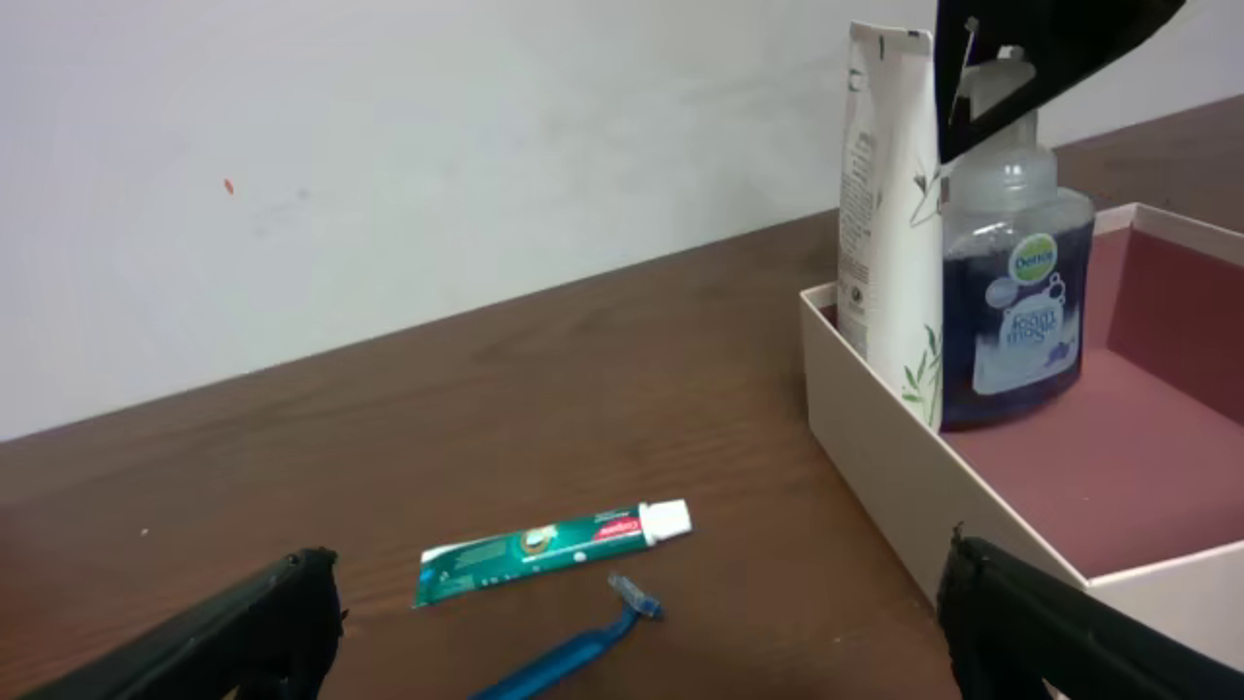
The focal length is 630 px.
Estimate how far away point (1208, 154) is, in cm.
57.3
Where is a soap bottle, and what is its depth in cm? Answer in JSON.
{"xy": [1017, 240], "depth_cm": 27.6}
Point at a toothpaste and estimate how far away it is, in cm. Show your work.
Position in the image: (463, 566)
Edge pixels: (420, 579), (687, 510)
Size in pixels = sqrt((687 - 420)**2 + (579 - 510)**2) = 276 px
True size ~ 14.3 cm
Depth = focal length * true size / size in pixels = 630 * 14.3 / 276 = 32.6 cm
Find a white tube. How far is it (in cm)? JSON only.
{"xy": [891, 172], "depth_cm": 23.6}
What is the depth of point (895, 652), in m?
0.249
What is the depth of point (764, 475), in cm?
34.7
